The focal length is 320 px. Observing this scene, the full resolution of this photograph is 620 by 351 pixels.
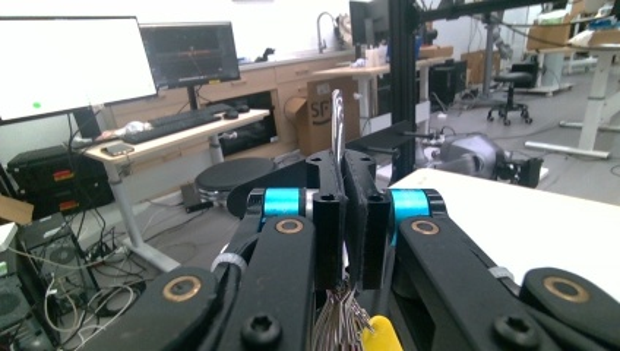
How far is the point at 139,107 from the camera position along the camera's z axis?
1.98 m

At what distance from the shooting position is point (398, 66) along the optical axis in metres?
1.30

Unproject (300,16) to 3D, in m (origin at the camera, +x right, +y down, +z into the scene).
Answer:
(-0.100, -1.631, 3.254)

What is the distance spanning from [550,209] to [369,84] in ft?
6.13

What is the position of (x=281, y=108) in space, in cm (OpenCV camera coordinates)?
(-25.5, -59.0, 282.7)

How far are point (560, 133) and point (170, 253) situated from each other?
3040 millimetres

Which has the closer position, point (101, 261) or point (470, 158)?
point (101, 261)

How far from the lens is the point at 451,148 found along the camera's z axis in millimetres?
1982

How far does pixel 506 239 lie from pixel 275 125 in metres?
2.54

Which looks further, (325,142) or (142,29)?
(325,142)

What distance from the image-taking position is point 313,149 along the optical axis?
270.8 centimetres

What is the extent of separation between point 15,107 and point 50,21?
1.217ft

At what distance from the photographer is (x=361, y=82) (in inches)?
87.17

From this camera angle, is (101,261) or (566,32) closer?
(101,261)

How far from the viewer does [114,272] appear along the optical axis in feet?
5.06

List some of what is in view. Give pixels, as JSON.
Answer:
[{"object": "metal ring", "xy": [337, 122]}, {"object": "yellow tag", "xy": [380, 335]}]

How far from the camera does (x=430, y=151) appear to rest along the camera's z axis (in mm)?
2406

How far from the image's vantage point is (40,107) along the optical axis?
1292 millimetres
